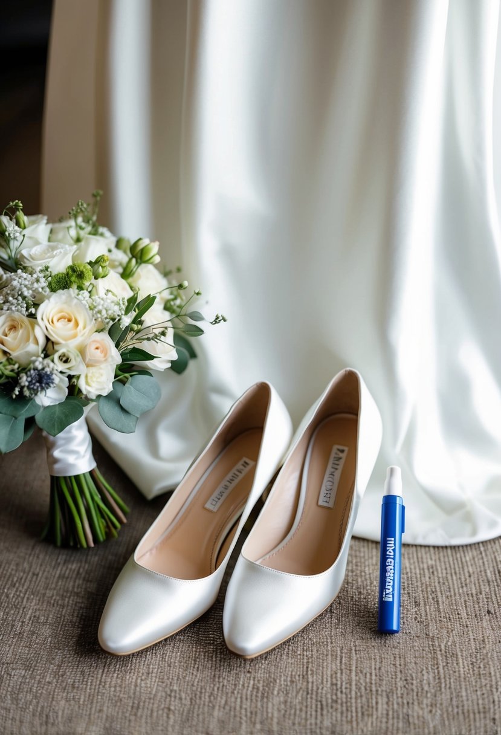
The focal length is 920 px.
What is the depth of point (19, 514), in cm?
76.5
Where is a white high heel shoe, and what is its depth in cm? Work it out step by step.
Pixel: (304, 521)
Endpoints: (249, 656), (361, 378)
Apparent span = √((361 - 249)² + (656 - 378)²) = 300 px
True span ≈ 23.0 cm
Distance = focal length × true span / apparent span = 920 × 23.0 / 300 = 70.5 cm
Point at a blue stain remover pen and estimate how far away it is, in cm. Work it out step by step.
Pixel: (391, 552)
Endpoints: (388, 631), (394, 466)
Apparent span = √((394 - 388)² + (631 - 466)²) = 165 px
True span ≈ 11.7 cm
Distance = focal length × true span / apparent span = 920 × 11.7 / 165 = 65.2 cm
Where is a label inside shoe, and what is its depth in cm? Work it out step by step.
Pixel: (332, 475)
Endpoints: (324, 507), (340, 445)
Apparent span = √((340 - 324)² + (507 - 445)²) = 64 px
True span ≈ 5.3 cm
Distance = focal length × true span / apparent span = 920 × 5.3 / 64 = 76.2 cm
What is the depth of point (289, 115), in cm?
74.5
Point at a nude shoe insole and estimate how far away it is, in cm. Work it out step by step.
Pixel: (320, 500)
Endpoints: (300, 572), (345, 414)
Apparent span = √((345 - 300)² + (572 - 414)²) = 164 px
True span ≈ 13.2 cm
Distance = focal length × true span / apparent span = 920 × 13.2 / 164 = 74.0 cm
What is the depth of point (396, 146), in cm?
68.7
